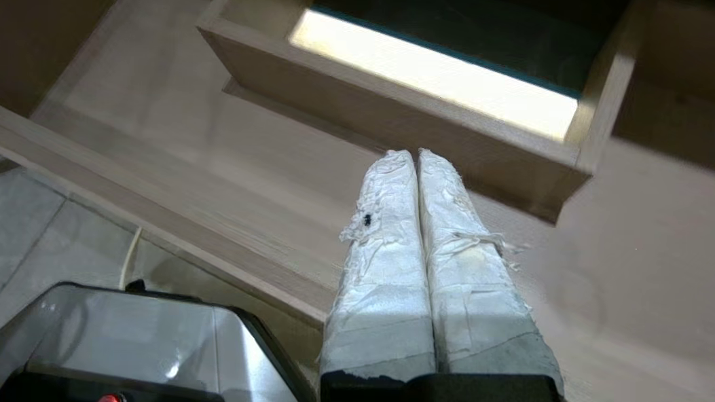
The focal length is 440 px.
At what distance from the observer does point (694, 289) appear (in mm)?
439

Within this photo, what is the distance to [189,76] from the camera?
59.1 centimetres

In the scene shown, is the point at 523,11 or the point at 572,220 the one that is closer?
the point at 572,220

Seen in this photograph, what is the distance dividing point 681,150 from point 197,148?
57.8 cm

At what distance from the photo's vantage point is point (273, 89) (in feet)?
1.74

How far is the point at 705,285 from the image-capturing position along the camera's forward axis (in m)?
0.44

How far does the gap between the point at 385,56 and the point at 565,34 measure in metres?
0.25

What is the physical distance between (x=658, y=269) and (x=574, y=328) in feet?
0.37

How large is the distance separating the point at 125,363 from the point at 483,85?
1.786ft

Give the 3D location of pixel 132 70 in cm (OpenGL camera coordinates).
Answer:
(-31.0, 17.9, -60.7)

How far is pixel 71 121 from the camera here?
59.8cm

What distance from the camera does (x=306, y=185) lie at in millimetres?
527

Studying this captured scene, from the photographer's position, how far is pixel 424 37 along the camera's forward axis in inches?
24.02

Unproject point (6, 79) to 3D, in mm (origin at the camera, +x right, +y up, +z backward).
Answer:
(-444, 154, -565)

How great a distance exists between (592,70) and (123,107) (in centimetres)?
60.5

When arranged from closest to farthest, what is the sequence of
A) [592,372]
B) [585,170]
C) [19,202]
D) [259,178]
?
[585,170], [592,372], [259,178], [19,202]

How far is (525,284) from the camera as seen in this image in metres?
0.46

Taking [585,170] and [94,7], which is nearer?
[585,170]

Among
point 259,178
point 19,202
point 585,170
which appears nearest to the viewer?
point 585,170

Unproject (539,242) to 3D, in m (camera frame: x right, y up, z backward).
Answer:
(0.200, -0.045, -0.475)

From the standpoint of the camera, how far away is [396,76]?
58.5 centimetres

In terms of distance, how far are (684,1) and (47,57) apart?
2.471 ft
